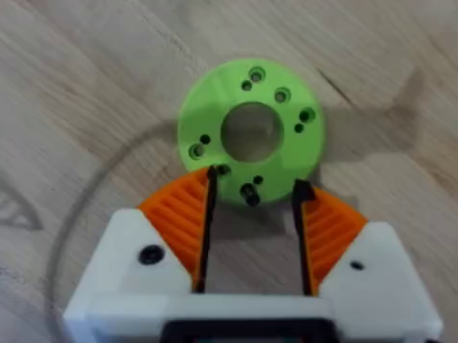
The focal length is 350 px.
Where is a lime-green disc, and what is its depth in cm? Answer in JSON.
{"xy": [247, 81], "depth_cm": 20.3}
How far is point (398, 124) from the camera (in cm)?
23.0
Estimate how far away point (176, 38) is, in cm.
21.6
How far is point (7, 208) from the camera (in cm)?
21.9
